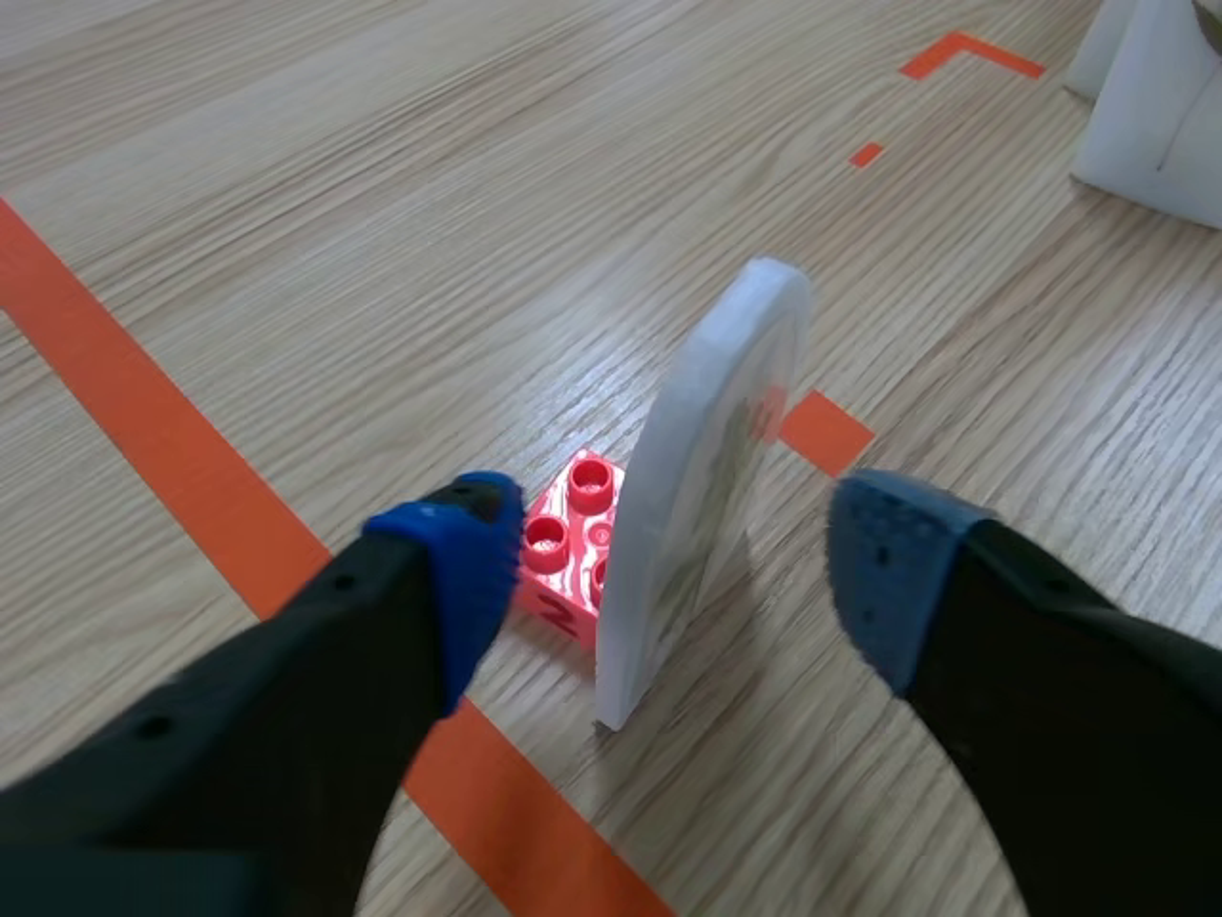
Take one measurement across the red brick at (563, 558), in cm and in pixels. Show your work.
True size ≈ 3.6 cm
Endpoints: (553, 624), (582, 449)
Apparent size = sqrt((582 - 553)^2 + (624 - 449)^2) = 177 px
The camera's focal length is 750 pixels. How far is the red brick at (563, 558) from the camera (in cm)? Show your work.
Depth = focal length * true size / apparent size = 750 * 3.6 / 177 = 15.3 cm
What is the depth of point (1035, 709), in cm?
8.8
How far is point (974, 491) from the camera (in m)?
0.181
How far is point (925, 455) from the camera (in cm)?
18.6
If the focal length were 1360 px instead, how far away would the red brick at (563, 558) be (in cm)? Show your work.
Depth = focal length * true size / apparent size = 1360 * 3.6 / 177 = 27.7 cm
